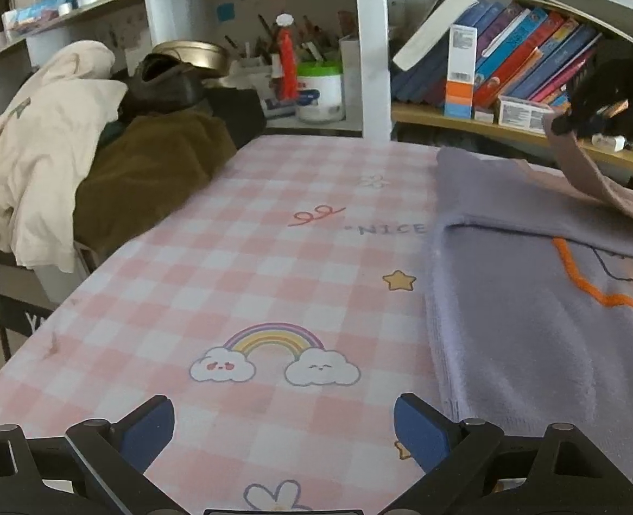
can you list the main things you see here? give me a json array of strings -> ["pink checked tablecloth", "lavender garment", "row of books", "cream cloth", "olive brown cloth", "white tub with green lid", "red bottle", "shelves", "black gripper jaws"]
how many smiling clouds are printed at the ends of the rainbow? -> two
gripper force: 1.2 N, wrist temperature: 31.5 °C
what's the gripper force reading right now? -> 1.2 N
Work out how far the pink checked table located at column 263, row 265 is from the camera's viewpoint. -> 0.327 m
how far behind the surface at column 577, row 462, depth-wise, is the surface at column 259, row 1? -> 0.698 m
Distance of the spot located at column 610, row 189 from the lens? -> 0.347 m
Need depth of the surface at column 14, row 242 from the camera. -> 0.409 m
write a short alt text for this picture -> a gripper's view of a pink checked table with a lavender garment on the right and cluttered shelves behind.
